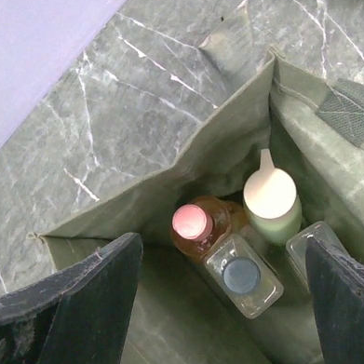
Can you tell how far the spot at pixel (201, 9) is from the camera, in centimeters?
60.1

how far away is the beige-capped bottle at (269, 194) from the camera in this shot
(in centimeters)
32.8

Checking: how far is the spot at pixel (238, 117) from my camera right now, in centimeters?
28.0

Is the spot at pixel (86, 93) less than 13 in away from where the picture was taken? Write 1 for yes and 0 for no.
0

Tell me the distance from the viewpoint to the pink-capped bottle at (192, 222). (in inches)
12.6

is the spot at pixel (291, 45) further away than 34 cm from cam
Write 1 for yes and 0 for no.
1

